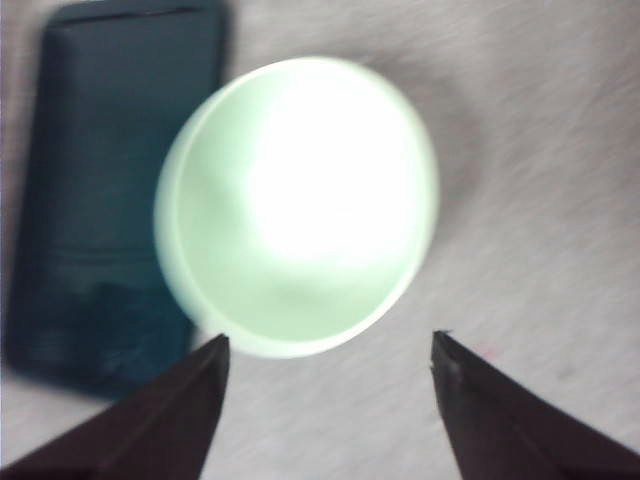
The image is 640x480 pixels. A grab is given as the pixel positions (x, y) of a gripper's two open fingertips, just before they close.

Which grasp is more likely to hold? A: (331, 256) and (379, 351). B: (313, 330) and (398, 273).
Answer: A

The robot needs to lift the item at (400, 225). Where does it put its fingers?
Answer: [[320, 154], [346, 62]]

